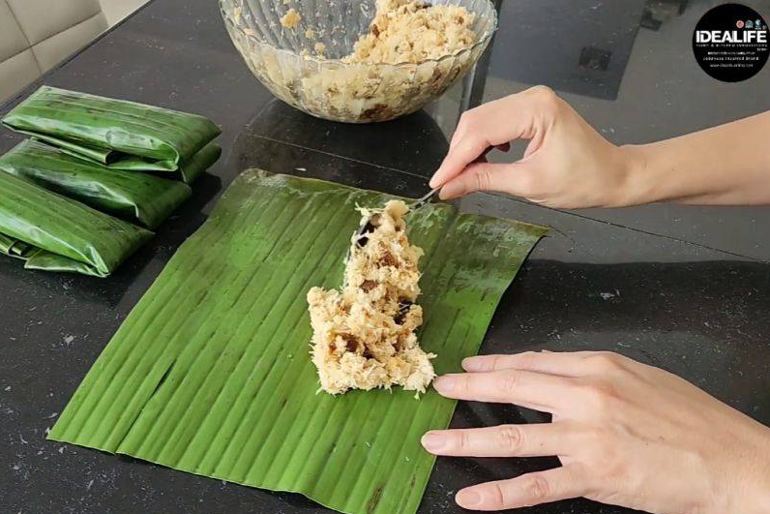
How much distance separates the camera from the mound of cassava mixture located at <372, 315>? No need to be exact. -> approximately 31 inches
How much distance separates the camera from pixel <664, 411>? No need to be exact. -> approximately 28 inches
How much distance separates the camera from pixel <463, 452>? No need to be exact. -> approximately 29 inches
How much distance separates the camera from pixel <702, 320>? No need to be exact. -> approximately 33 inches
